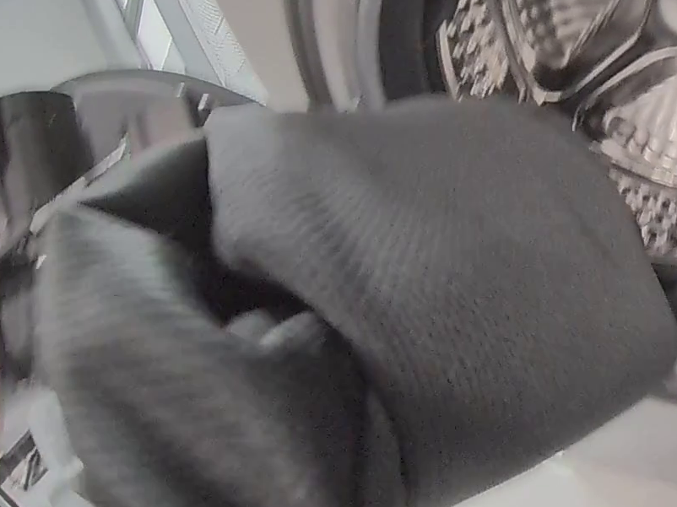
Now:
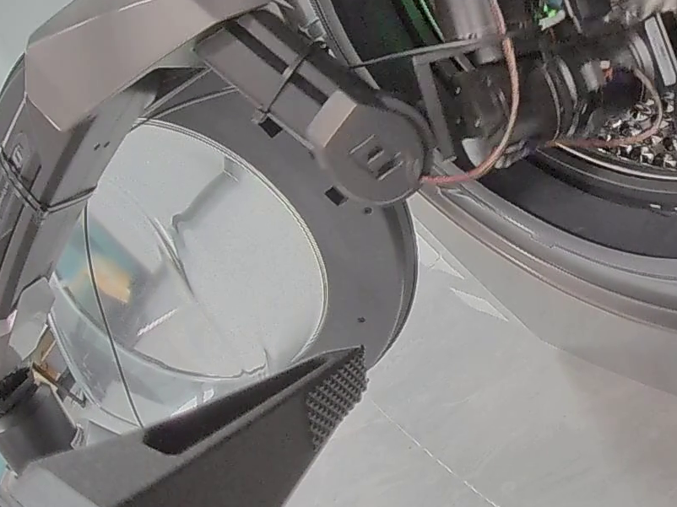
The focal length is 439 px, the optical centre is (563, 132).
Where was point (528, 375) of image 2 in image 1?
[534, 489]
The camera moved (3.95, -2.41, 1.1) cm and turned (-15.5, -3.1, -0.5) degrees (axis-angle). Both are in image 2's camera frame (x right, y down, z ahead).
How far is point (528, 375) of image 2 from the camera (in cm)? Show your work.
Same point in image 1: (534, 489)
Lens distortion: too large to triangulate
Depth: about 61.4 cm
